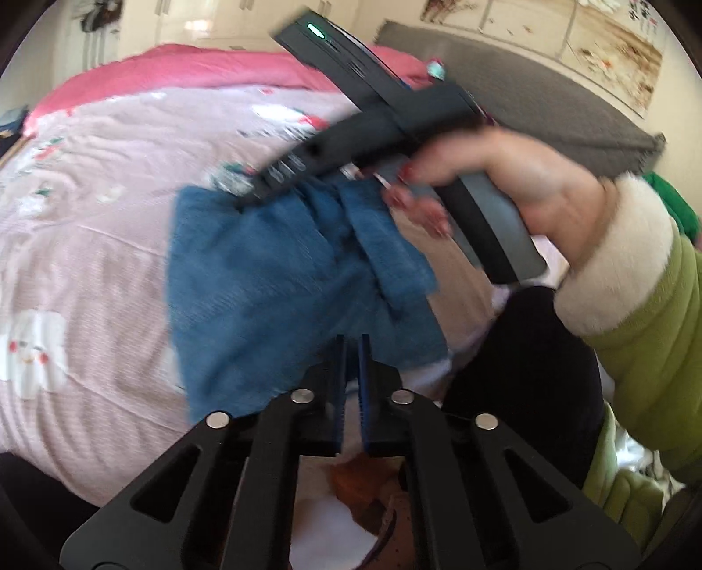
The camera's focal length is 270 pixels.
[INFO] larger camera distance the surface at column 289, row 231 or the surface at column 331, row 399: The surface at column 289, row 231
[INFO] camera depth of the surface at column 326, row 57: 97 millimetres
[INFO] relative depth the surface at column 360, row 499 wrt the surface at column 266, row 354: 244 millimetres
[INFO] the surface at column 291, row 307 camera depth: 131 millimetres
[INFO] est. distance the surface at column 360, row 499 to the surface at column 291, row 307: 448 millimetres
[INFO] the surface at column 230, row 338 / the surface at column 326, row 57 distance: 143 millimetres
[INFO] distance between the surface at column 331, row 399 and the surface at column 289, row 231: 96 millimetres
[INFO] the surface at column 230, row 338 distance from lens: 116 millimetres
